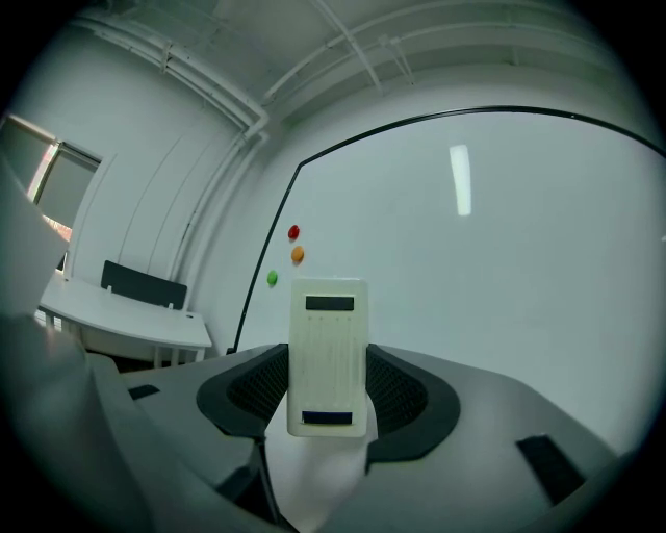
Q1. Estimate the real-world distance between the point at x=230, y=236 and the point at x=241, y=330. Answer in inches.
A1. It comes to 57.9 in.

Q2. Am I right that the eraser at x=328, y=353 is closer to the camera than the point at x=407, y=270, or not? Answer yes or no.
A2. yes

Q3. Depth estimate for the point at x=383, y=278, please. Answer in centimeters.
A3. Around 17.2 cm.

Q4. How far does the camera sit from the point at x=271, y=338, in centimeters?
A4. Its depth is about 26.4 cm.

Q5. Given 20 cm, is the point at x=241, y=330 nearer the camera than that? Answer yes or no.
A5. no

